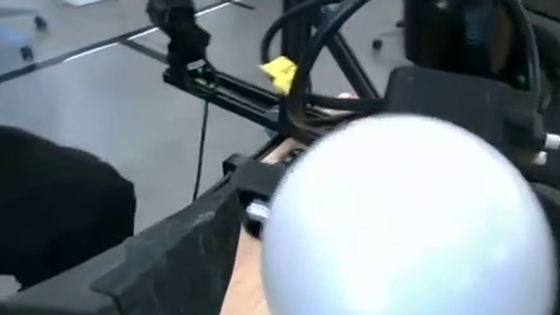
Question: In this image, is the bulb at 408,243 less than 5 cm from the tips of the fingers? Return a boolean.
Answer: True

